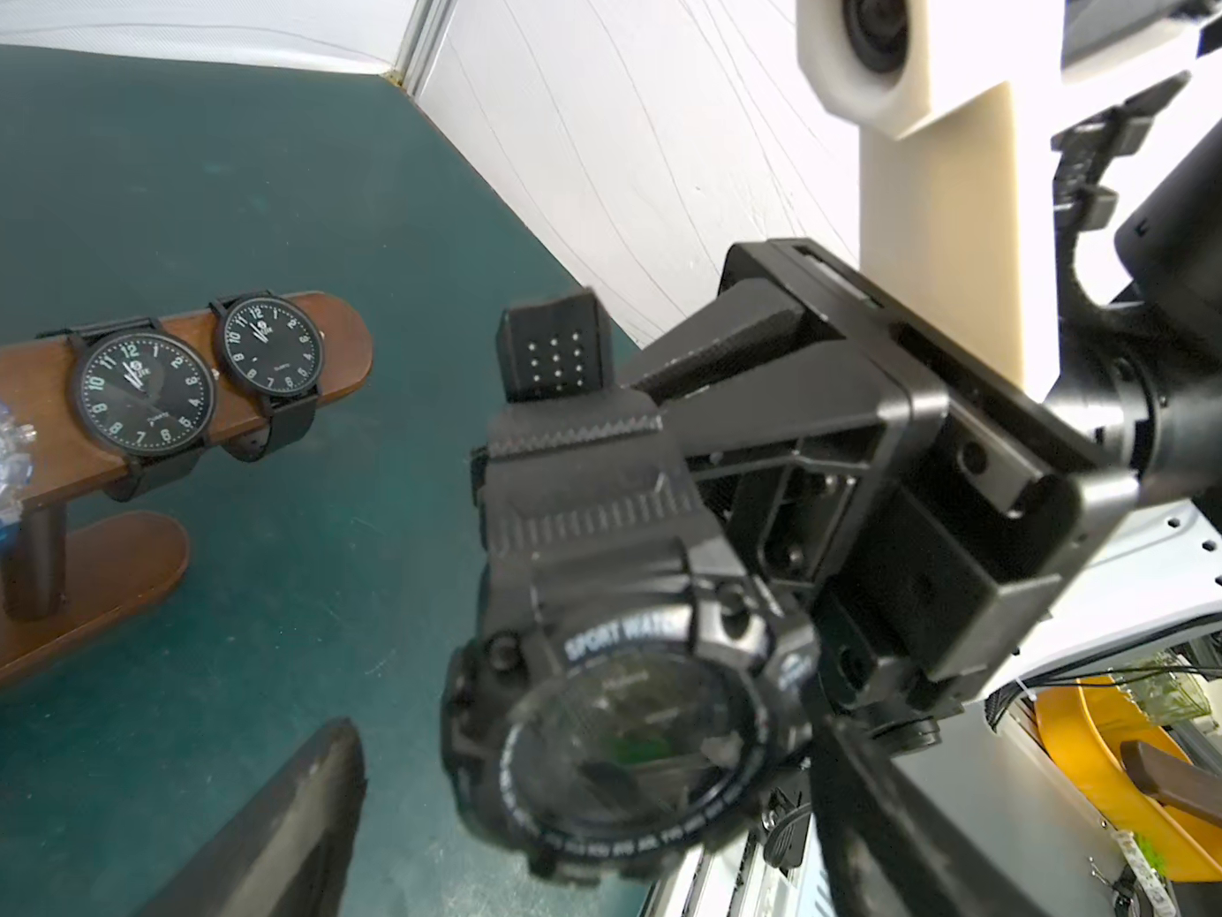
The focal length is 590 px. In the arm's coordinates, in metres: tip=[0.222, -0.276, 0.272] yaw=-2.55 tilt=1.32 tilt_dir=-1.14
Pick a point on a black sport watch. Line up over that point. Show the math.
Black sport watch: pixel (623, 735)
Going straight down, the gripper lands at: (588, 754)
Error right in the picture ≈ -0.006 m, ignoring height (the point only appears right of the landing spot because of the viewpoint)
Error up in the picture ≈ -0.004 m
Picture right, in the arm's axes = (cos(yaw), sin(yaw)) = (cos(-2.55), sin(-2.55)) = (-0.830, -0.558)
Picture up, in the arm's axes = (-sin(yaw), cos(yaw)) = (0.558, -0.830)
Move = error right * picture right + error up * picture up = -0.006 * (-0.830, -0.558) + (-0.004) * (0.558, -0.830) = (0.003, 0.007) m
Goal = tip + move = (0.222, -0.276) + (0.003, 0.007) = (0.225, -0.269) m
Length of the move = sqrt(0.003^2 + 0.007^2) = 0.008 m
Lined up to begin with (within 0.02 m)? 0.008 < 0.02, so yes
